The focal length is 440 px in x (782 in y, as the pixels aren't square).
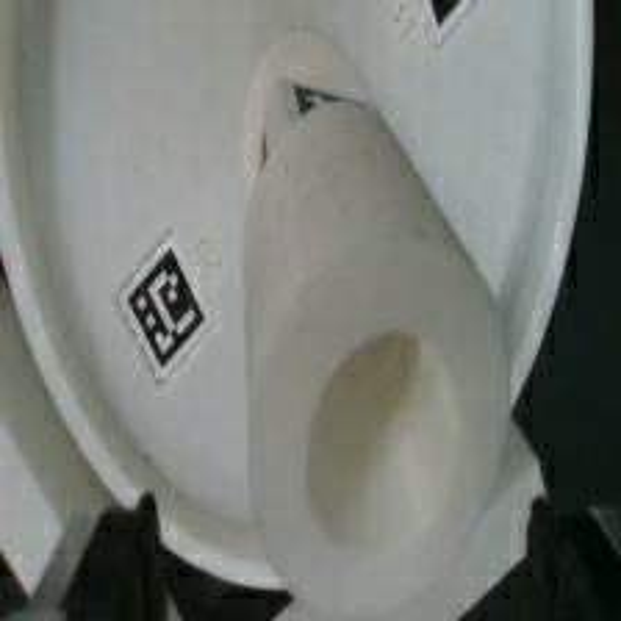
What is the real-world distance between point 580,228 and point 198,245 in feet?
0.50

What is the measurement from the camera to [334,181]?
0.232 feet

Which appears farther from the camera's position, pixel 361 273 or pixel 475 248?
pixel 475 248

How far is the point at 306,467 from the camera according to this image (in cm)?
6.8

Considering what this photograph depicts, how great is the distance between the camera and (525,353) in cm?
17.3

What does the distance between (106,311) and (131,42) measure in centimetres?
5.5

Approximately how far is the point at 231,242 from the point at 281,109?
0.212 feet

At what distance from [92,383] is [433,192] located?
135mm

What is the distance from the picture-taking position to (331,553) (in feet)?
0.23

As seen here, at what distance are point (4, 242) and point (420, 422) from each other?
0.449 feet

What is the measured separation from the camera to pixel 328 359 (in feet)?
0.20

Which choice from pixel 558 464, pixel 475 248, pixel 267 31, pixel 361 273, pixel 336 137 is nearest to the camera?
pixel 361 273

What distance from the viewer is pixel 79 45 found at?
143 mm

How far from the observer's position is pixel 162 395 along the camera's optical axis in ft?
0.56

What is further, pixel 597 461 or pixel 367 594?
pixel 597 461

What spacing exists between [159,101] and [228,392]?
0.07 m

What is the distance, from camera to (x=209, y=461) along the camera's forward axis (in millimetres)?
179

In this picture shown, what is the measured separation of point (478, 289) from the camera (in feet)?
0.21

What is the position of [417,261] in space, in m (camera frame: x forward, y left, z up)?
(0.061, -0.014, 0.003)

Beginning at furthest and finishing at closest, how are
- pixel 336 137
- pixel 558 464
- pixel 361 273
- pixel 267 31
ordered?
1. pixel 558 464
2. pixel 267 31
3. pixel 336 137
4. pixel 361 273

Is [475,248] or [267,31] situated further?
[475,248]

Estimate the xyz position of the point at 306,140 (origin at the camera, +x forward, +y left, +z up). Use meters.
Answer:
(0.084, 0.002, 0.018)

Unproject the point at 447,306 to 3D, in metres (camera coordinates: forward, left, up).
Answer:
(0.064, -0.019, 0.000)
